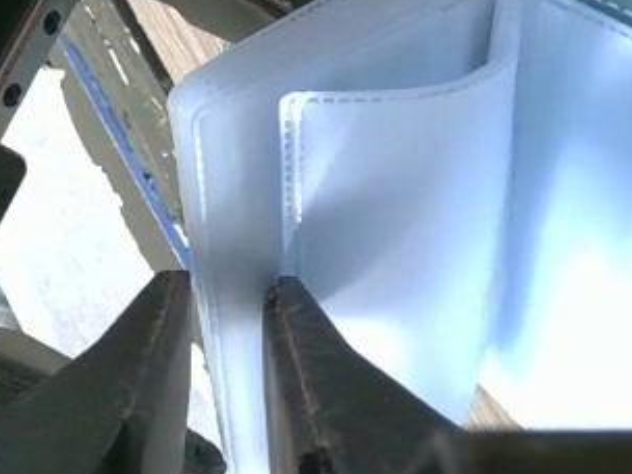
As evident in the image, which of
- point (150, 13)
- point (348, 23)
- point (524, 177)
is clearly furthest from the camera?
point (150, 13)

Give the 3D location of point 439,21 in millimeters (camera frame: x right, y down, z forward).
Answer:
(19, -33, 138)

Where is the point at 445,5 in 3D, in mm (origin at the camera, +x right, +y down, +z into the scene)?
(20, -35, 137)

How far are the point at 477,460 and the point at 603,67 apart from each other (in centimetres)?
11.1

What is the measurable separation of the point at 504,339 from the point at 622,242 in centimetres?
4.3

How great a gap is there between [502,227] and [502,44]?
35 mm

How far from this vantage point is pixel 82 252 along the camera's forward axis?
48.5 cm

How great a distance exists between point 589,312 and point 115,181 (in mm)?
261

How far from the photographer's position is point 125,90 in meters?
0.333

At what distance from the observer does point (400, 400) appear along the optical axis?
9.2cm

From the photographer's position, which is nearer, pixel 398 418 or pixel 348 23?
pixel 398 418

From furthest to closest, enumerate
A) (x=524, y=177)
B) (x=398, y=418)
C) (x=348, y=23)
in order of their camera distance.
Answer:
(x=524, y=177) → (x=348, y=23) → (x=398, y=418)

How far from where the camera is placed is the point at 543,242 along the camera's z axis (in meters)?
0.160

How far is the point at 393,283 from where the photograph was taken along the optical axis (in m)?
0.155

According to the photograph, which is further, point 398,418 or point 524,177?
point 524,177

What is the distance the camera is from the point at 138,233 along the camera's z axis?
38.5cm

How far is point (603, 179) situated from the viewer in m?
0.144

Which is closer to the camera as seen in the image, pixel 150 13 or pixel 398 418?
pixel 398 418

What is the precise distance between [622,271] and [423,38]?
0.049 metres

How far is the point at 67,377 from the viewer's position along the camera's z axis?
0.096 metres

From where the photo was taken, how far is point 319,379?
97 millimetres

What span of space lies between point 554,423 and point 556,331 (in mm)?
22

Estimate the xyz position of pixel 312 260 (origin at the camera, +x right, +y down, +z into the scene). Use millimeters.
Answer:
(-1, 4, 145)
